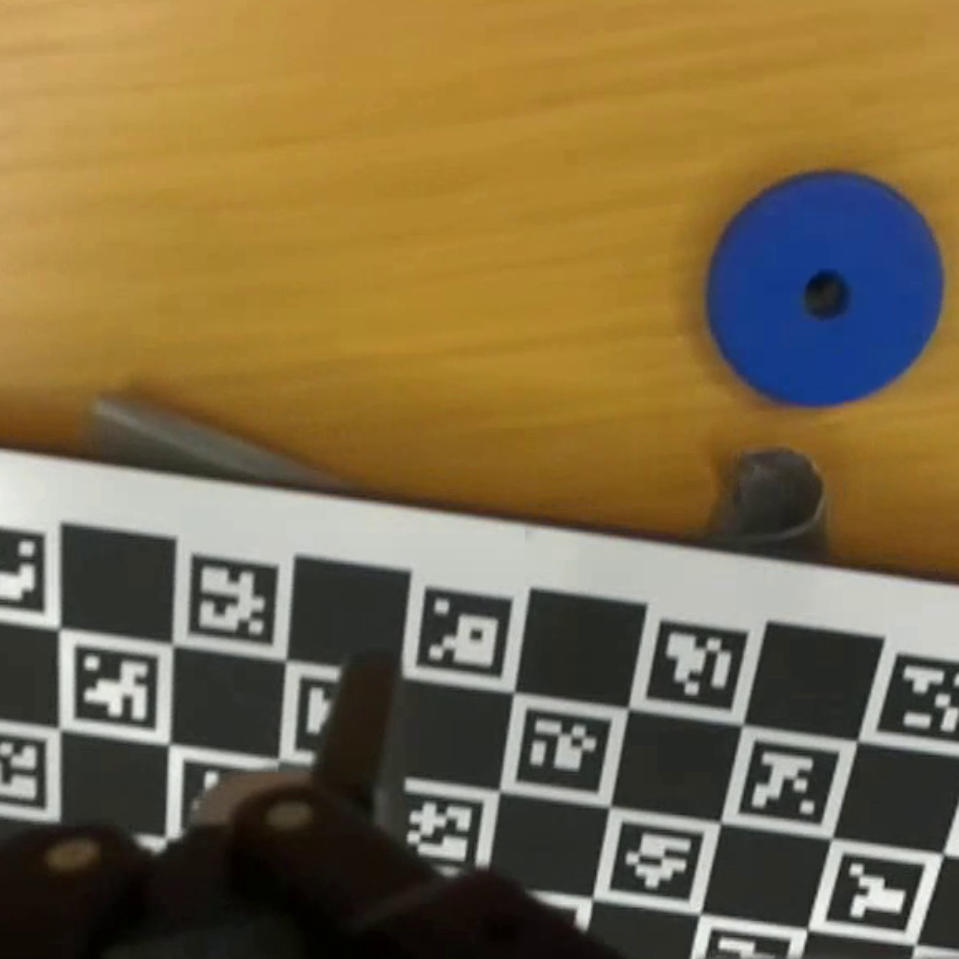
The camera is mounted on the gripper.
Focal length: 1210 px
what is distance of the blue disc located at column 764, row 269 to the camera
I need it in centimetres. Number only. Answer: 19.9
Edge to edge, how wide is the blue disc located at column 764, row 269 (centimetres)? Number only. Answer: 3.8
